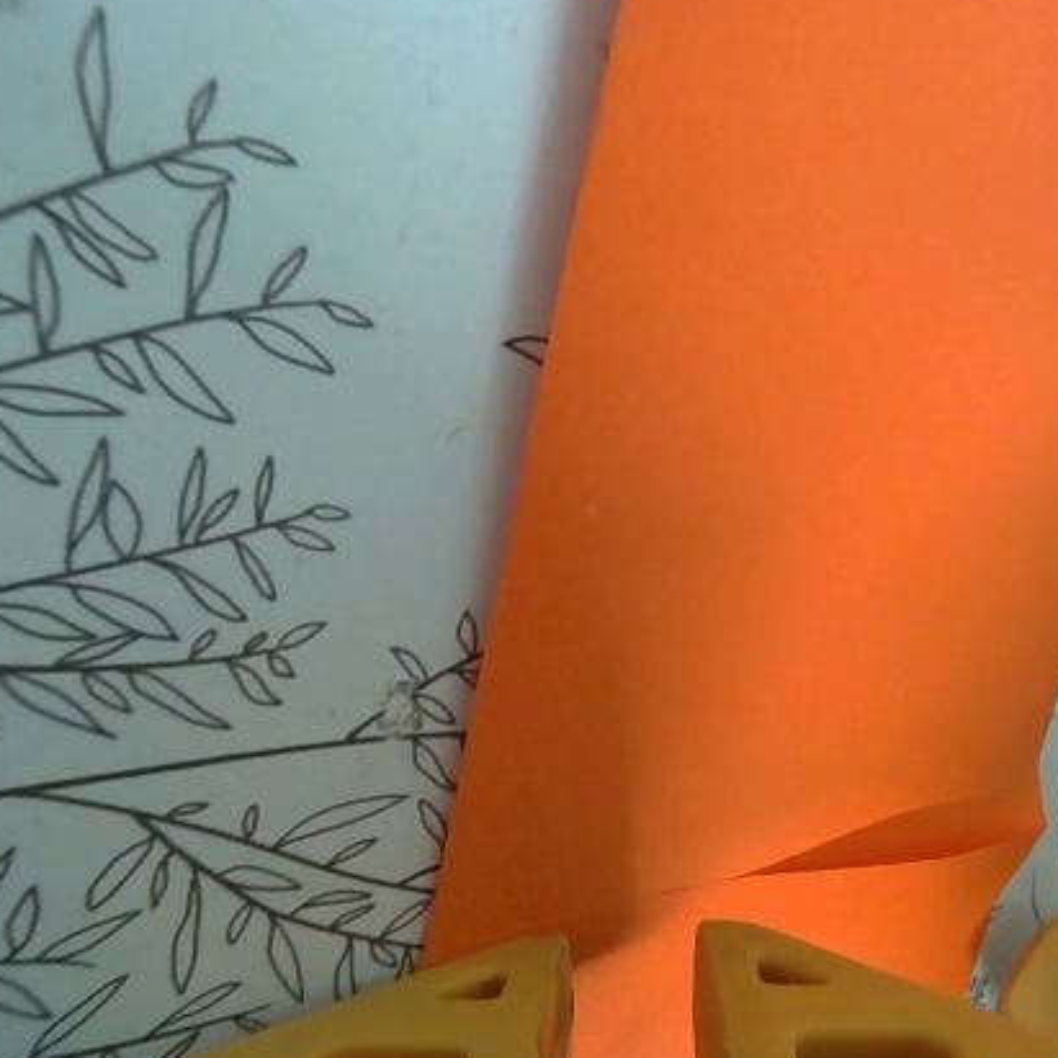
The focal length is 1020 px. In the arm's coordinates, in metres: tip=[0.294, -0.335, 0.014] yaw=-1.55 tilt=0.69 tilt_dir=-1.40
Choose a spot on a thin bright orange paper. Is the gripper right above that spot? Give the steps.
Thin bright orange paper: pixel (886, 225)
Going straight down, the gripper lands at: (603, 955)
Gap right in the image: about 0.033 m
Gap up in the image: about 0.064 m
Image right, in the arm's axes = (cos(yaw), sin(yaw)) = (cos(-1.55), sin(-1.55)) = (0.021, -1.000)
Image up, in the arm's axes = (-sin(yaw), cos(yaw)) = (1.000, 0.021)
Move = gap right * image right + gap up * image up = 0.033 * (0.021, -1.000) + 0.064 * (1.000, 0.021) = (0.065, -0.032) m
New position = tip + move = (0.294, -0.335) + (0.065, -0.032) = (0.359, -0.367) m
Distance to move = sqrt(0.065^2 + (-0.032)^2) = 0.072 m
Lined up (within 0.02 m)? 0.072 >= 0.02, so no
